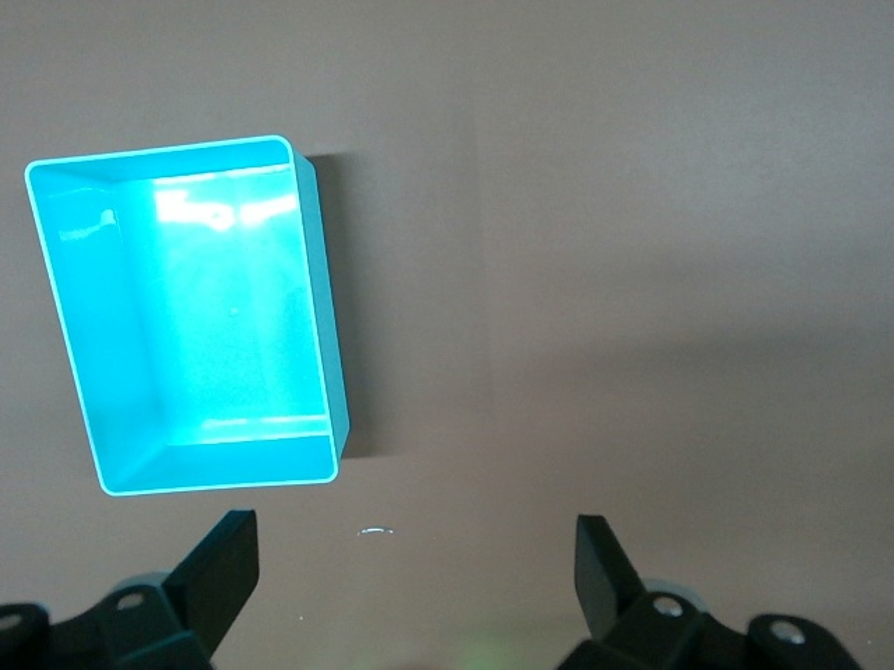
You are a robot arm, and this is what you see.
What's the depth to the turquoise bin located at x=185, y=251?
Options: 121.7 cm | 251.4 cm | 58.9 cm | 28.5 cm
58.9 cm
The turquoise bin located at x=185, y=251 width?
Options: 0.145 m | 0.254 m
0.254 m
